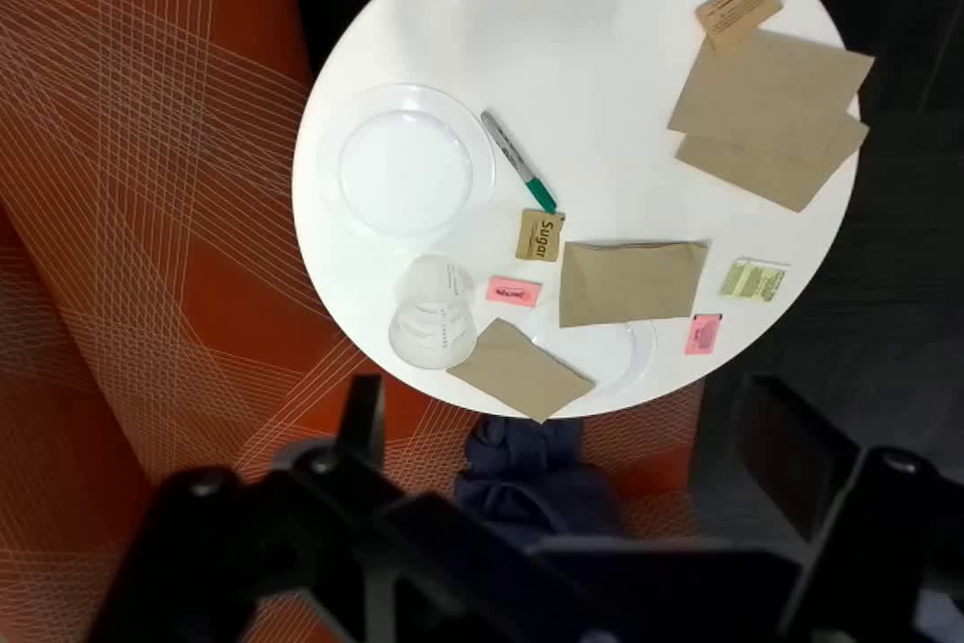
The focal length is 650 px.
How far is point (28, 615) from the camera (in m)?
1.171
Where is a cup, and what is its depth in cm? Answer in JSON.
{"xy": [432, 318], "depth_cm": 70.6}
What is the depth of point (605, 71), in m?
0.633
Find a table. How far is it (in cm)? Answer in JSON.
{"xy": [618, 98], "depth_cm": 65.0}
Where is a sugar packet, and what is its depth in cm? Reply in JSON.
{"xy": [540, 236], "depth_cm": 74.0}
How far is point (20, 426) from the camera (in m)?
1.066
